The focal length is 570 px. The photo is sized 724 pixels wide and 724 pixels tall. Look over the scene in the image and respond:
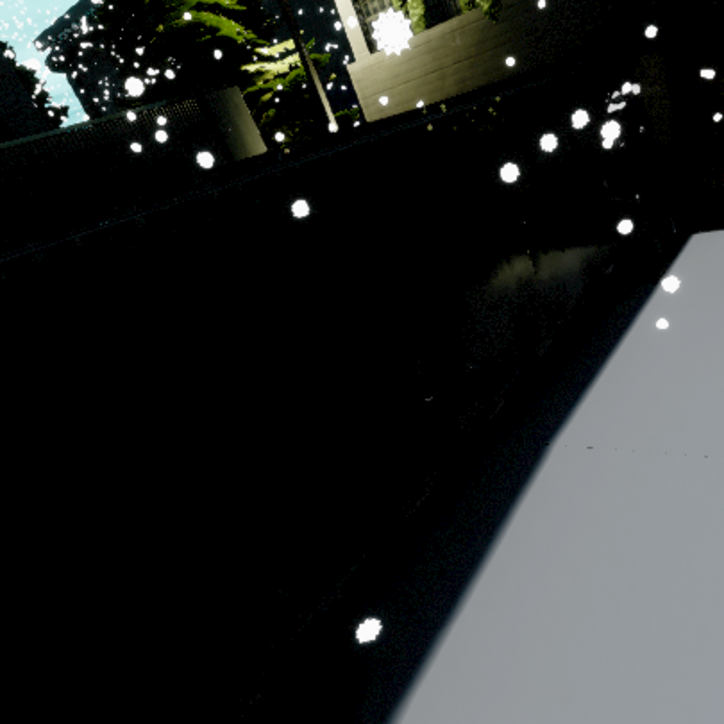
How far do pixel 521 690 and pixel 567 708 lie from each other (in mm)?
358

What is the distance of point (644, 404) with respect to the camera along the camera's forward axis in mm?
6410

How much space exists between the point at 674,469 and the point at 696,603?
5.06 ft

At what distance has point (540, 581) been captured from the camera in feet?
15.7

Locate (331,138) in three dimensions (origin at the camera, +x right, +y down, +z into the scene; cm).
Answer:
(-18, -156, 407)

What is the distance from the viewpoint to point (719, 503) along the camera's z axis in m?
4.66

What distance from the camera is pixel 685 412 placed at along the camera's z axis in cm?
598

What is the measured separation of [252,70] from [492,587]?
44.7 ft

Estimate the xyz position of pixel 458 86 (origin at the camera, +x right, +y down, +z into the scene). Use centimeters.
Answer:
(235, -647, 1326)

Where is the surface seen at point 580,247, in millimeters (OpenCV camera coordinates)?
(2893, -1502, 7174)

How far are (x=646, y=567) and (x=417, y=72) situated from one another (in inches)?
501

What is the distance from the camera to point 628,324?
860 centimetres

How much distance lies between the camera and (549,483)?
5.81 m

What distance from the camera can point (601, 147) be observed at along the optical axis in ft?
25.6

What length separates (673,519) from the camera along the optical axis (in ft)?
15.6

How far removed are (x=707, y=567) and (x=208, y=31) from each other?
14.6 metres

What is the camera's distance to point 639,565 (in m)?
4.50

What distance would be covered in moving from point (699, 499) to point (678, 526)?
382 millimetres
